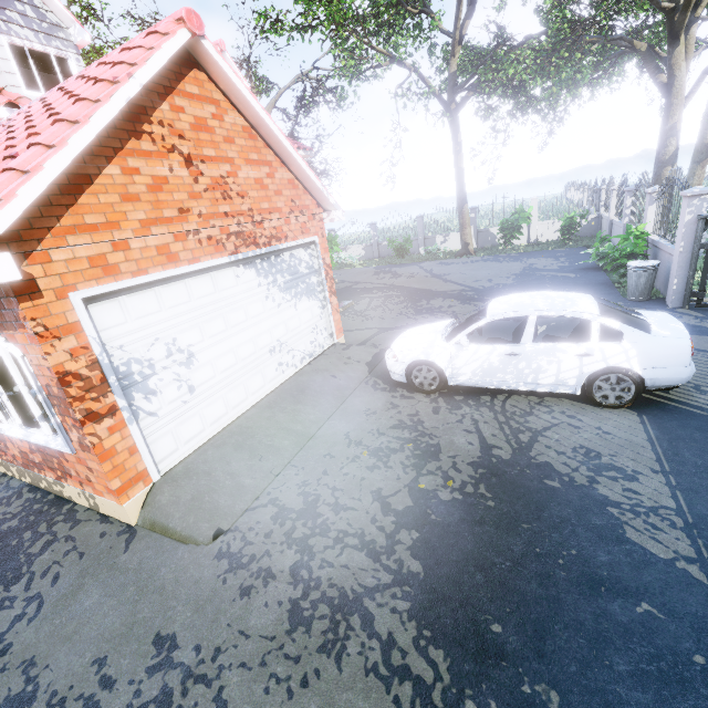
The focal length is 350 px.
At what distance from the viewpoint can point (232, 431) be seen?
5.65 m

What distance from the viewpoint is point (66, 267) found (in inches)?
148

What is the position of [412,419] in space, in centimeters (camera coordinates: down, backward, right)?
(107, -573, 94)

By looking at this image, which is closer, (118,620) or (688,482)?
(118,620)

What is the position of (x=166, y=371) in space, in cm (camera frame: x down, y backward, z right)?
(24, -494, -262)

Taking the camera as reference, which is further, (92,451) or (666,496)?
(92,451)

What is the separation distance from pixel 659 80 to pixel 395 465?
16.9 meters

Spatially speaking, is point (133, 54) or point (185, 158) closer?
point (133, 54)

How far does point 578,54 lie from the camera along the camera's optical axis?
11.8 metres

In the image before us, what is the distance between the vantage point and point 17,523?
16.0 feet

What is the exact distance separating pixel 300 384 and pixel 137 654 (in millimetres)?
4490

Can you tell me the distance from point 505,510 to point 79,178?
19.2ft

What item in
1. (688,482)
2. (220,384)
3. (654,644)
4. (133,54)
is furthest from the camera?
(220,384)

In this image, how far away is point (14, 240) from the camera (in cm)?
339

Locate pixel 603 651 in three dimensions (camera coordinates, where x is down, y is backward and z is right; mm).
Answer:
(2155, -2568, 1810)

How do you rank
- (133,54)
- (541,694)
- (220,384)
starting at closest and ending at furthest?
(541,694)
(133,54)
(220,384)

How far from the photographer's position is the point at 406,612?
3025mm

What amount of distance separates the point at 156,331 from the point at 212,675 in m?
3.81

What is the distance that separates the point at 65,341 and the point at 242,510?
277cm

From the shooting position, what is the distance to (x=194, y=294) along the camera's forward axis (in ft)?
17.4

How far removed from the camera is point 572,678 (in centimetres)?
245

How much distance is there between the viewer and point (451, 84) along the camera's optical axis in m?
17.4

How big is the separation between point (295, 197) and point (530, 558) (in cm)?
707
